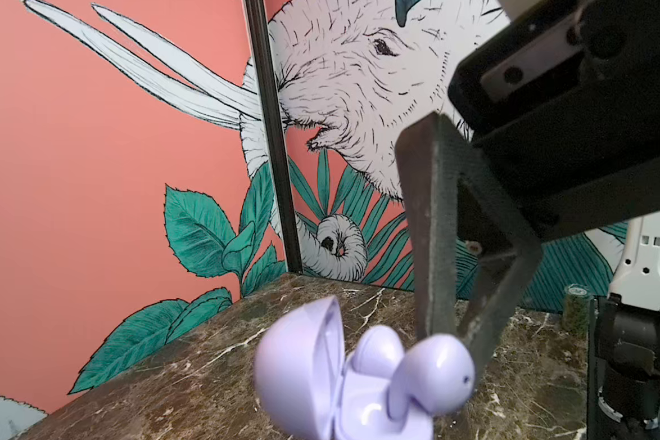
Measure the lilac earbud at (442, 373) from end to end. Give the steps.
Actual span ~ 1.8 cm
Opposite edges: (390, 380), (474, 370)
Apparent span = sqrt((474 - 390)**2 + (380 - 370)**2) = 85 px
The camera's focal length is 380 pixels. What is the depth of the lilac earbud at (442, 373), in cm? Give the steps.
Depth = focal length * actual span / apparent span = 380 * 1.8 / 85 = 8.0 cm
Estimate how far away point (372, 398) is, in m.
0.08
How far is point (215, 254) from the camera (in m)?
0.87
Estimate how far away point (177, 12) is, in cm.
76.0
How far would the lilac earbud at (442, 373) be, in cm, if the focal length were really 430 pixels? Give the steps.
Depth = focal length * actual span / apparent span = 430 * 1.8 / 85 = 9.1 cm
